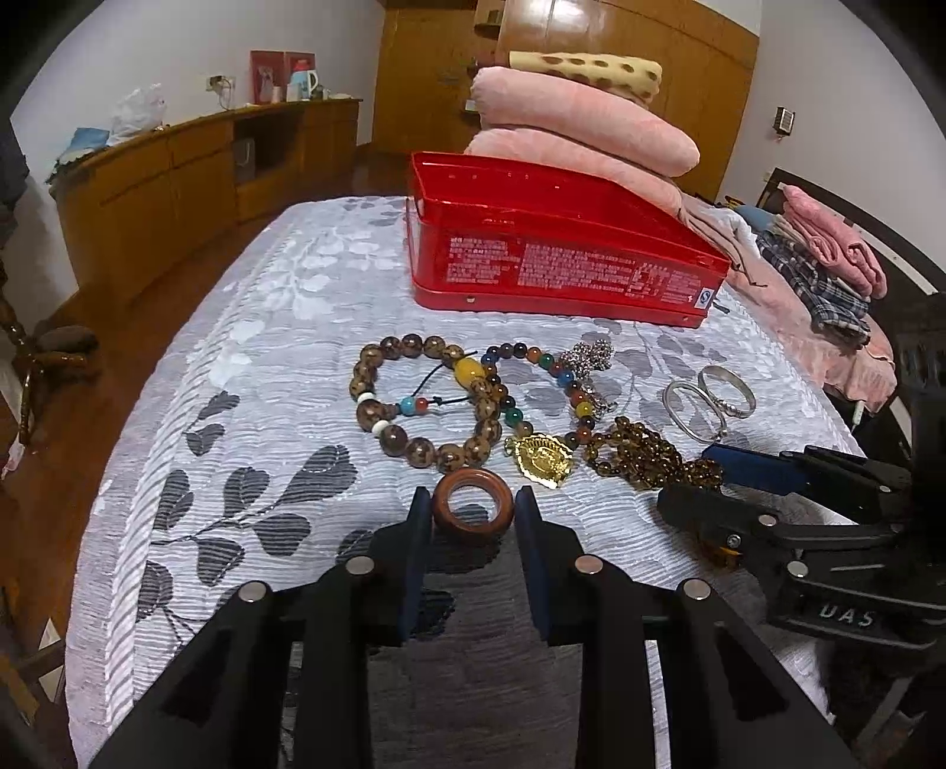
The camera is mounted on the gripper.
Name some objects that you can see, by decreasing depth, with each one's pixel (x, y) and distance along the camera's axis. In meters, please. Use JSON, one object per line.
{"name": "pink folded blanket", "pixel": [533, 145], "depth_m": 0.769}
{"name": "pink folded blanket", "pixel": [596, 118], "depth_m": 0.678}
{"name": "silver chain", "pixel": [583, 358], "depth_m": 0.200}
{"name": "colorful bead bracelet", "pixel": [559, 370], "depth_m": 0.188}
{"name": "red metal box", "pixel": [485, 233], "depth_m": 0.184}
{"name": "brown bead necklace", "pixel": [635, 453], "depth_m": 0.151}
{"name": "gold pendant", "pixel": [544, 459], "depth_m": 0.143}

